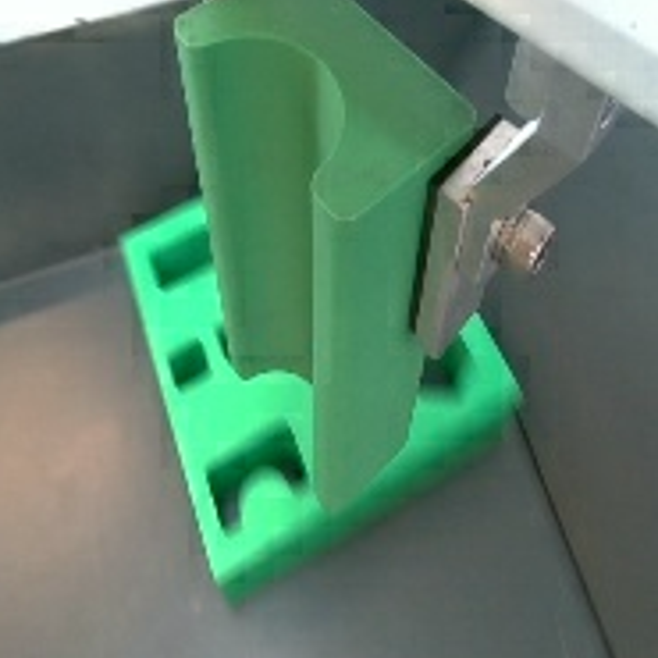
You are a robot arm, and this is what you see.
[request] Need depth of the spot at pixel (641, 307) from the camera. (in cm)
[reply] 37.7 centimeters.
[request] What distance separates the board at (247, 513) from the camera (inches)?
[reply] 14.2 inches.
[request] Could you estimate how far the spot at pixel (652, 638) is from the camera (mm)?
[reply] 346 millimeters.
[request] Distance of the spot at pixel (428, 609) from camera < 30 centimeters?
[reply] No.
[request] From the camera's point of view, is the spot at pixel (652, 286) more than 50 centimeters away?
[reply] No.
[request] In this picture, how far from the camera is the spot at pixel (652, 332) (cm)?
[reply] 36.9 centimeters.
